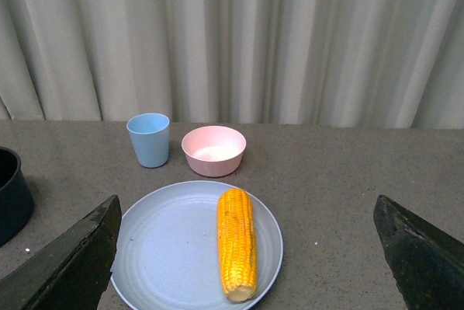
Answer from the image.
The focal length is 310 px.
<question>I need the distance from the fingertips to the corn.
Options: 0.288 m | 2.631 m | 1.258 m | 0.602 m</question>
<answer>0.288 m</answer>
